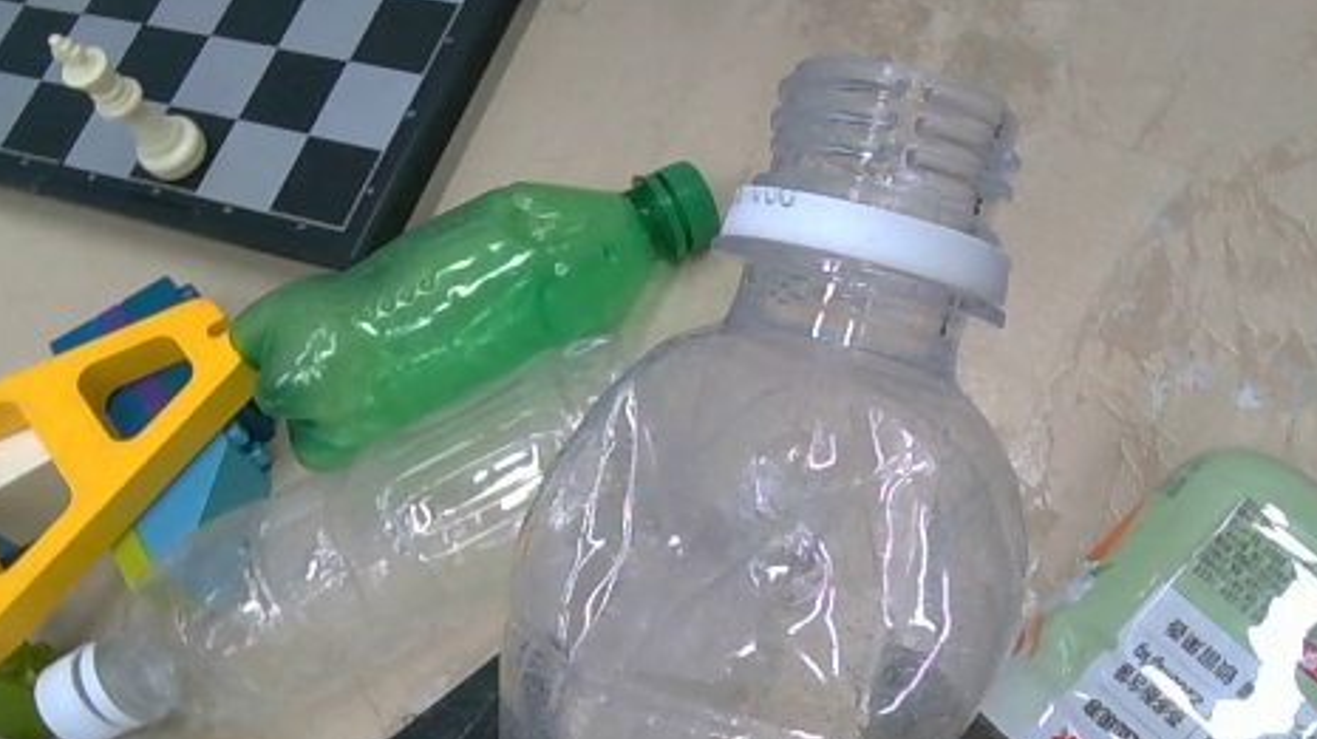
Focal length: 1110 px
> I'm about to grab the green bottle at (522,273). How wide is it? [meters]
about 0.052 metres
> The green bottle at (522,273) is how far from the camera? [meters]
about 0.349 metres
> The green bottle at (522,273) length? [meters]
about 0.159 metres
